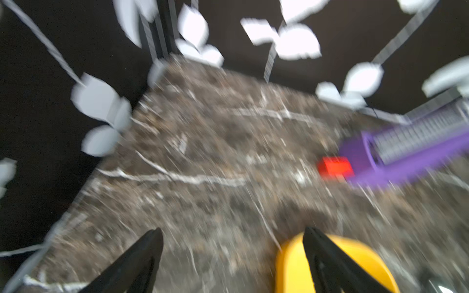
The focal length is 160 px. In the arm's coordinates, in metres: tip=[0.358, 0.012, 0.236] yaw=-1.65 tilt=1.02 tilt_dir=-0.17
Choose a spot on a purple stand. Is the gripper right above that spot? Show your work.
Purple stand: pixel (373, 174)
Where the gripper would land: (213, 244)
Gap right in the picture ~ 0.301 m
Gap up in the picture ~ 0.107 m
Picture right, in the arm's axes = (cos(yaw), sin(yaw)) = (cos(-1.65), sin(-1.65)) = (-0.079, -0.997)
Picture up, in the arm's axes = (-sin(yaw), cos(yaw)) = (0.997, -0.079)
Move = gap right * picture right + gap up * picture up = 0.301 * (-0.079, -0.997) + 0.107 * (0.997, -0.079) = (0.083, -0.309) m
Target = tip + move = (0.358, 0.012) + (0.083, -0.309) = (0.441, -0.297) m
Distance to move = sqrt(0.083**2 + (-0.309)**2) = 0.320 m
Lined up (within 0.02 m)? 0.320 >= 0.02, so no
